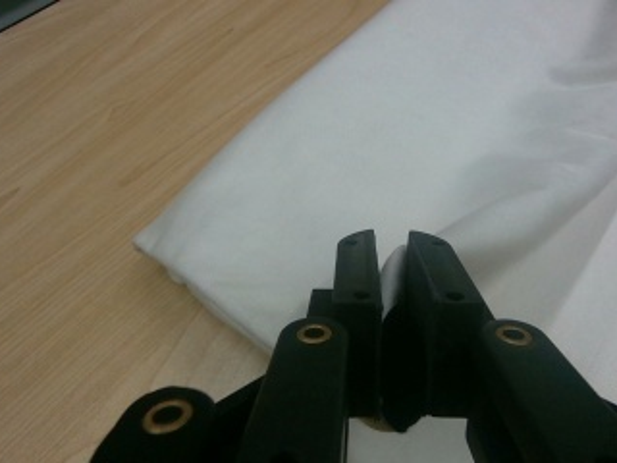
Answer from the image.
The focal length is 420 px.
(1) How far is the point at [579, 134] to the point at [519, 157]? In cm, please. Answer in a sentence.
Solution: The vector from the point at [579, 134] to the point at [519, 157] has a length of 3.0 cm.
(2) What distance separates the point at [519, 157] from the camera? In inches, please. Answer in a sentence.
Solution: The point at [519, 157] is at a depth of 7.0 in.
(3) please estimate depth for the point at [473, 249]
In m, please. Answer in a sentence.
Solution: From the lens, the point at [473, 249] is about 0.134 m away.
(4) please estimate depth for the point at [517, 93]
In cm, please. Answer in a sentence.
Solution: The point at [517, 93] has a depth from the camera of 20.3 cm.
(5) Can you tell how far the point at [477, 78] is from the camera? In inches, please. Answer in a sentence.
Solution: The camera is separated from the point at [477, 78] by 8.3 in.
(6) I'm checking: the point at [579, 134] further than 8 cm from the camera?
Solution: Yep.
